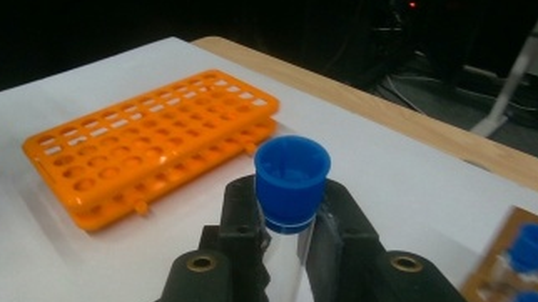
- The orange rack or the test tube at (293,161): which one is nearer the camera? Answer in JSON.
- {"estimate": "test tube"}
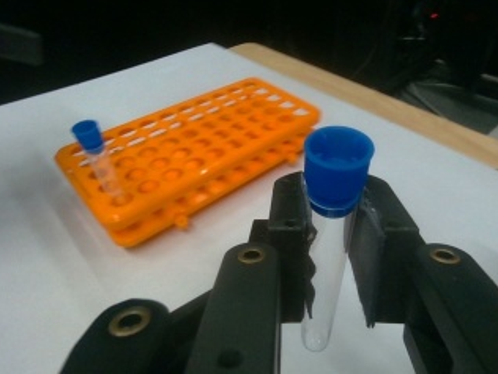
- The blue cap at (338,145) or the orange rack: which one is nearer the camera? Answer in JSON.
- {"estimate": "blue cap"}
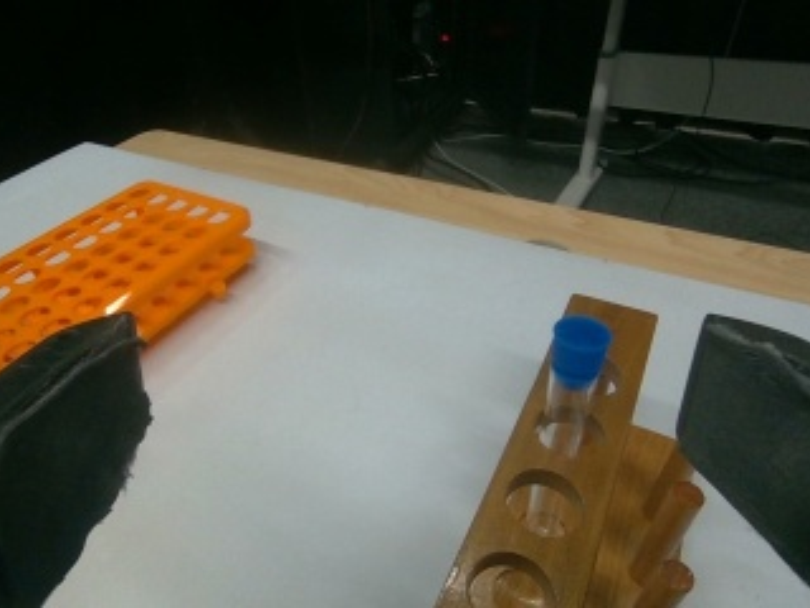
- The orange rack or the blue cap at (580,333): which one is nearer the camera? Answer in JSON.
- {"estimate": "blue cap"}
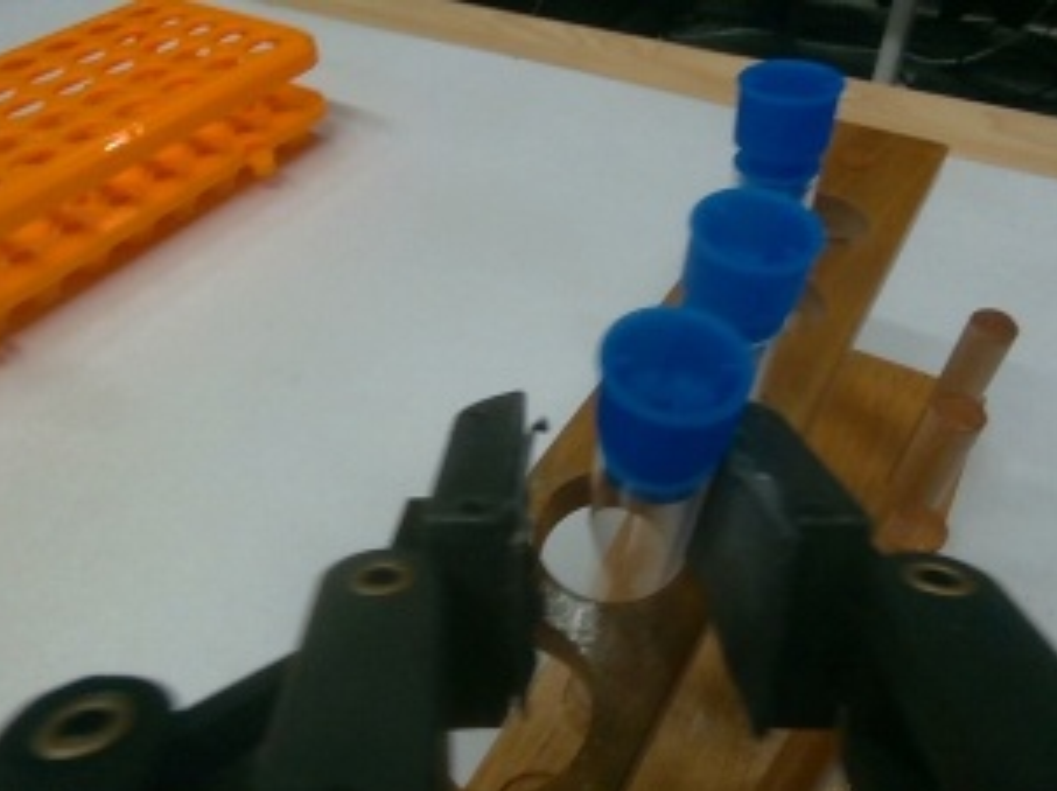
- The blue cap at (677,358) or the small blue-capped tube at (789,89): which one is nearer the camera? Answer in JSON.
- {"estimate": "blue cap"}
